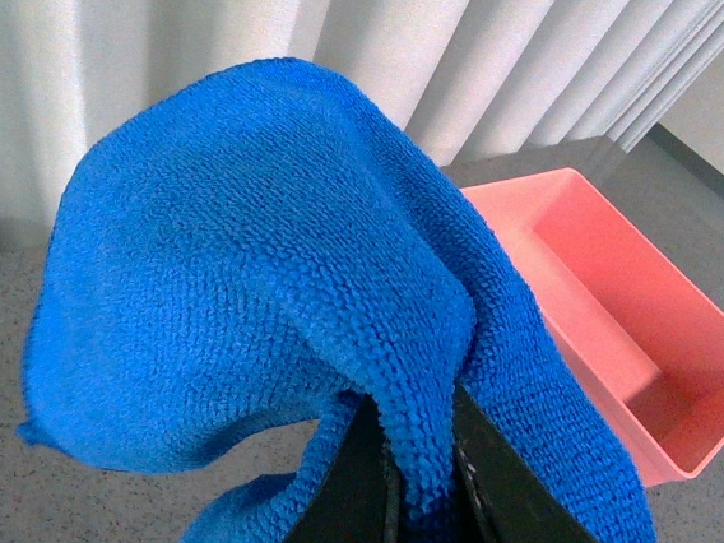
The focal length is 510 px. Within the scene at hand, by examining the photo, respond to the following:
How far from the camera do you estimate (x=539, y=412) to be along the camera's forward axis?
0.103 metres

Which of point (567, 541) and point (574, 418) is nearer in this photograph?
point (567, 541)

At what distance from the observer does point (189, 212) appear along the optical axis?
107 mm

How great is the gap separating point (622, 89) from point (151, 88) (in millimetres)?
810

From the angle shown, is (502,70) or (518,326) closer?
(518,326)

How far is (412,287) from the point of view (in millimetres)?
90

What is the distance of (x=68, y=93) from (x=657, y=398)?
0.623 m

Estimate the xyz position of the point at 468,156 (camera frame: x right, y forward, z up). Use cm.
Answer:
(16.3, 78.1, 17.6)

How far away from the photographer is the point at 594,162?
0.944 meters

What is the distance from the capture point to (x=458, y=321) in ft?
0.320

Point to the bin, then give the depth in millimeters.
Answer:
(629, 324), 599 millimeters

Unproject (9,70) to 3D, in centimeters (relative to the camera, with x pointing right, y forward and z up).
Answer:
(-25.1, 36.1, 14.3)

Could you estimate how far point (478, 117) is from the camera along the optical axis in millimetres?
688

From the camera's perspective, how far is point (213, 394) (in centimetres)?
10.0

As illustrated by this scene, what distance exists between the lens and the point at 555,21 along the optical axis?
0.651 m

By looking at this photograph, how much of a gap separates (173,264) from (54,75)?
0.332 metres

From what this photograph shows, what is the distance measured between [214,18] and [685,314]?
1.784 feet

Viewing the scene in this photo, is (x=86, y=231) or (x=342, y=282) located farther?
(x=86, y=231)
